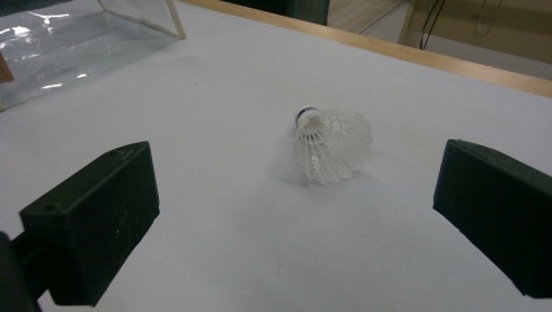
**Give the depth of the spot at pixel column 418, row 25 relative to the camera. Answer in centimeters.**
Roughly 132 centimeters.

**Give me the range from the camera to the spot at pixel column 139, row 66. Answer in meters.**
About 0.36 meters.

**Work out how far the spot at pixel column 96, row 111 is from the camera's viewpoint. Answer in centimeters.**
It's 30 centimeters away.

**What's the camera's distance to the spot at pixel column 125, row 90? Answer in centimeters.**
Roughly 32 centimeters from the viewpoint.

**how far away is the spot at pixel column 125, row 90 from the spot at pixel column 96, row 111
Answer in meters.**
Around 0.04 meters, point to point.

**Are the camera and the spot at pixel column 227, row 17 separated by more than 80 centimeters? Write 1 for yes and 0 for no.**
0

